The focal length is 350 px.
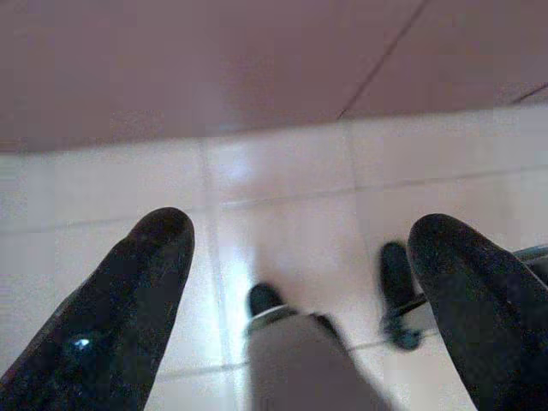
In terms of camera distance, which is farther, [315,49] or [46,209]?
[46,209]

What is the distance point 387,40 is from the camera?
1.277 feet

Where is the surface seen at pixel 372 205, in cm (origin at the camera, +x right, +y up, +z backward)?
(18.5, -0.4, -65.0)

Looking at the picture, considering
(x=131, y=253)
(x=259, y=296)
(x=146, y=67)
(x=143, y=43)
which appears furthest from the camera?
(x=259, y=296)

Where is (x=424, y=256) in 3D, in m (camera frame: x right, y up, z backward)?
(0.041, -0.015, -0.094)

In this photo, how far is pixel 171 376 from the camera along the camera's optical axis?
1.967 ft

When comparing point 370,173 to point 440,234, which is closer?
point 440,234

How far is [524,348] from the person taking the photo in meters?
0.060

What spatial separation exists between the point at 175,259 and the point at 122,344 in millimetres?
28

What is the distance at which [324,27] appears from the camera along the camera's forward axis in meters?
0.355

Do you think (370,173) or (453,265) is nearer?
(453,265)

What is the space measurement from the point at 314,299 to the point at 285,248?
107 mm

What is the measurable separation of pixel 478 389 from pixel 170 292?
7.2 centimetres

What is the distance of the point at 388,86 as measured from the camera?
506mm

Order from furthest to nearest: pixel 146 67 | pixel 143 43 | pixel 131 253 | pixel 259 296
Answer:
pixel 259 296 → pixel 146 67 → pixel 143 43 → pixel 131 253

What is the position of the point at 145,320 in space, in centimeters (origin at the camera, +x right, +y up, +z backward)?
(-2.6, -2.4, -6.9)

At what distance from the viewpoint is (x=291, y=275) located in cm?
63.1

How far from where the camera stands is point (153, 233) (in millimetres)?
82

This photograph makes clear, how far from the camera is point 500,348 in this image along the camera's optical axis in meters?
0.065

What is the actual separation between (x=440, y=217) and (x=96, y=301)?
86 millimetres

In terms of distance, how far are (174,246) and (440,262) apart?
0.067 metres

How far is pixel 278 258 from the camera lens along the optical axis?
633mm

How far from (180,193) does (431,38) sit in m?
0.466
